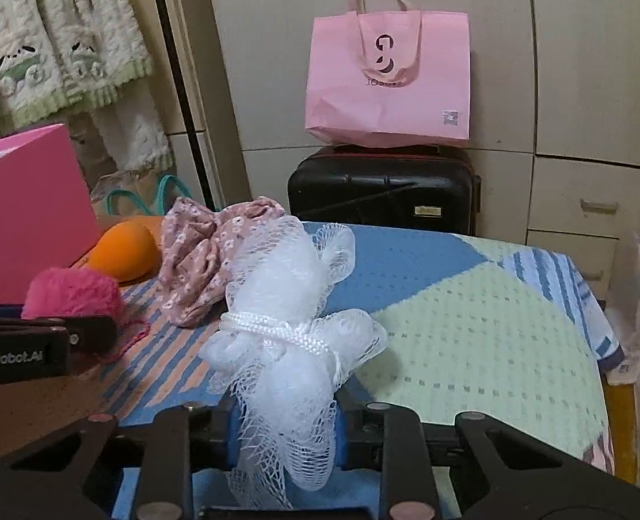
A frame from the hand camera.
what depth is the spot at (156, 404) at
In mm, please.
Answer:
Approximately 183 millimetres.
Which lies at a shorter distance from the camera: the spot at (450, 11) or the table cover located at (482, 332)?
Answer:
Looks like the table cover located at (482, 332).
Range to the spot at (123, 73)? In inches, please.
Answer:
Roughly 38.0 inches.
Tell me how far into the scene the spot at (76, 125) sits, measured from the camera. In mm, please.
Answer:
Roughly 1198 millimetres.
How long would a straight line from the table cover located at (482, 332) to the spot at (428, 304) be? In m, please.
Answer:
I get 0.036 metres.
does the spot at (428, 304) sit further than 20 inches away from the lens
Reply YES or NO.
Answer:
NO
